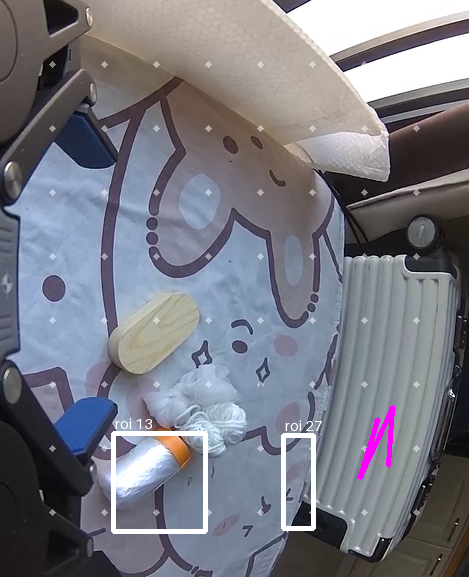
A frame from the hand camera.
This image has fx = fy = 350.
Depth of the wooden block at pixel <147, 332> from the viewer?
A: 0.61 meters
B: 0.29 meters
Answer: B
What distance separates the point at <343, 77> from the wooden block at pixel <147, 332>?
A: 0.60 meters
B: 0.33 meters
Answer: B
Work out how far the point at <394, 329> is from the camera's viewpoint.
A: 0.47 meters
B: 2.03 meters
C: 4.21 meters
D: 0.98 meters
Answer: A
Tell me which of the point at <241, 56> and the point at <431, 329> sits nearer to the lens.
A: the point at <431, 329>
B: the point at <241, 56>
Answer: B
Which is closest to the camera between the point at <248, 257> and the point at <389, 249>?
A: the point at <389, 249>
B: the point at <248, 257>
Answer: B
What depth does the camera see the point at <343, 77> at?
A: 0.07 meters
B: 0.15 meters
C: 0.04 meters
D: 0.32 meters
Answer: D
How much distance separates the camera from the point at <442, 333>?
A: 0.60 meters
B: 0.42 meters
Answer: B
